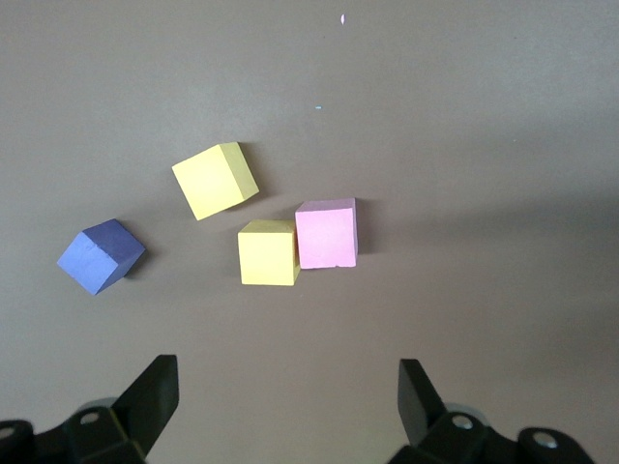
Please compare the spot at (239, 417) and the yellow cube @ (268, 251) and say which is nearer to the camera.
That would be the yellow cube @ (268, 251).
